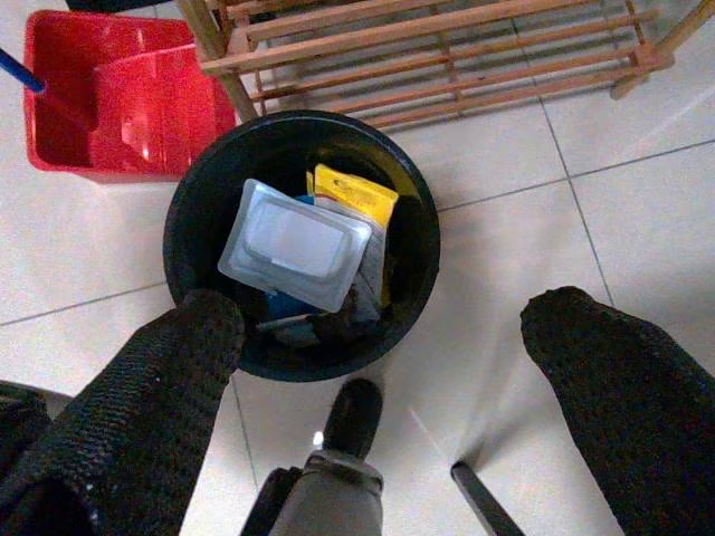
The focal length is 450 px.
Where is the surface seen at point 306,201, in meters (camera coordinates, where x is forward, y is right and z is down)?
(0.562, -0.063, -0.076)

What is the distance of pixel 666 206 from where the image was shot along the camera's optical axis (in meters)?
0.661

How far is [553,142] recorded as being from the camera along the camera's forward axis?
68.5 centimetres

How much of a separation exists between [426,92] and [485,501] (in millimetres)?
529

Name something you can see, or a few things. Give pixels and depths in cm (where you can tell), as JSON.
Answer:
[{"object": "yellow packet", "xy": [351, 195], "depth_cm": 53.6}, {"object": "clear plastic tray", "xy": [296, 246]}]

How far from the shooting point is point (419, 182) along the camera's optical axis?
470 millimetres

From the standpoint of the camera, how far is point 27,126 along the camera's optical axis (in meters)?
0.591

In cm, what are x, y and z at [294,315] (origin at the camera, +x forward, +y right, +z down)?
(55.7, -7.8, 6.5)

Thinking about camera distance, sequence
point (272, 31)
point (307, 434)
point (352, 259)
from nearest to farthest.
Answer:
1. point (272, 31)
2. point (352, 259)
3. point (307, 434)

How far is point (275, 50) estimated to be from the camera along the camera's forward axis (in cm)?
43.2

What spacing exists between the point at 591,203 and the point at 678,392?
27.01 inches

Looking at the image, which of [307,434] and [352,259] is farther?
[307,434]

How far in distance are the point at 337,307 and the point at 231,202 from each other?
17.4 cm

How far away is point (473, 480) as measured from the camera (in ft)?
1.838

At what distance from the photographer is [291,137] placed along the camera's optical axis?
498 millimetres

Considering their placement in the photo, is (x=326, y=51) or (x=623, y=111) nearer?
(x=326, y=51)

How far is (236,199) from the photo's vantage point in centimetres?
53.3
